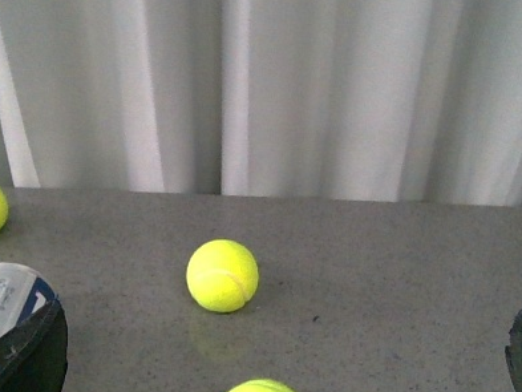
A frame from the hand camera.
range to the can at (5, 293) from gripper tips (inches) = 15
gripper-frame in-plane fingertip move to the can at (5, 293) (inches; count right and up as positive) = (-8, -8)
